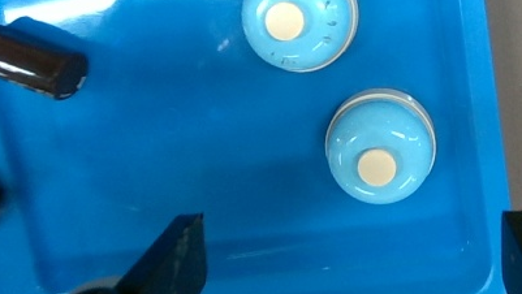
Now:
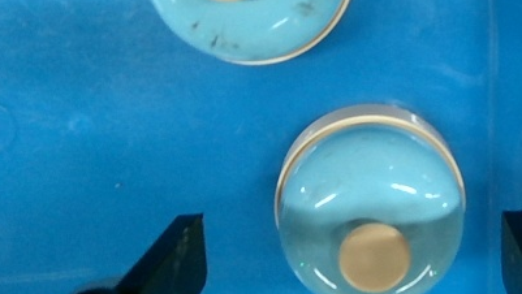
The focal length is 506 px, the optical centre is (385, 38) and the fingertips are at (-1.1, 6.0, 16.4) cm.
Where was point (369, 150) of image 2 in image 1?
[372, 113]
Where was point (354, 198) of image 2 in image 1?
[364, 138]
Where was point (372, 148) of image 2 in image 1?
[373, 111]
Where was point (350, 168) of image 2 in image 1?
[362, 123]
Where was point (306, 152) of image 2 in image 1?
[340, 117]
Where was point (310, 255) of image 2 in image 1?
[343, 170]
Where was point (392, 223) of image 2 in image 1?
[386, 148]
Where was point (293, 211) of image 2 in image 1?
[334, 148]
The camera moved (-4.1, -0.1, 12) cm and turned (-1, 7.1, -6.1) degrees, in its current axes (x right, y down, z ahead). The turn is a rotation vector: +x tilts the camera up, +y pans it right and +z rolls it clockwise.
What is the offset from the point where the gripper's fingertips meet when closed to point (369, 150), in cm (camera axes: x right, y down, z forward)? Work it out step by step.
Match in image 1: (372, 113)
Lens distortion: small
With the camera's turn undone = (372, 113) rotated by (1, -7.1, 6.1) degrees = (301, 100)
Parallax in x = 301 - 369 = -68 px
Pixels from centre = 301 - 385 = -84 px
Depth = (focal length × move right - pixels from centre × move ahead) / parallax = (506 × (-4.1) - (-84) × 12) / (-68) = (-2074.6 - (-1008)) / (-68) = -1066.6 / (-68) = 15.7 cm
Right of the camera = (x - centre x) × depth / focal length = (369 - 385) × 15.7 / 506 = -0.5 cm
Down from the camera = (y - centre y) × depth / focal length = (150 - 38) × 15.7 / 506 = 3.5 cm
Offset = (right, down, depth) - fingertips = (-0.5, 3.5, 15.7) - (-1.1, 6.0, 16.4) = (0.6, -2.5, -0.7) cm
Between the fingers? no
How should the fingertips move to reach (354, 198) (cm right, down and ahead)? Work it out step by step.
Match in image 1: (364, 138)
Lens distortion: small
With the camera's turn undone = (364, 138) rotated by (1, -7.1, 6.1) degrees = (291, 124)
Parallax in y = 124 - 198 = -74 px
Pixels from centre = 124 - 38 = 86 px
Depth = (focal length × move down - pixels from centre × move ahead) / parallax = (506 × (-0.1) - 86 × 12) / (-74) = (-50.6 - 1032) / (-74) = -1082.6 / (-74) = 14.6 cm
Right of the camera = (x - centre x) × depth / focal length = (354 - 385) × 14.6 / 506 = -0.9 cm
Down from the camera = (y - centre y) × depth / focal length = (198 - 38) × 14.6 / 506 = 4.6 cm
Offset = (right, down, depth) - fingertips = (-0.9, 4.6, 14.6) - (-1.1, 6.0, 16.4) = (0.2, -1.4, -1.8) cm
Between the fingers? maybe
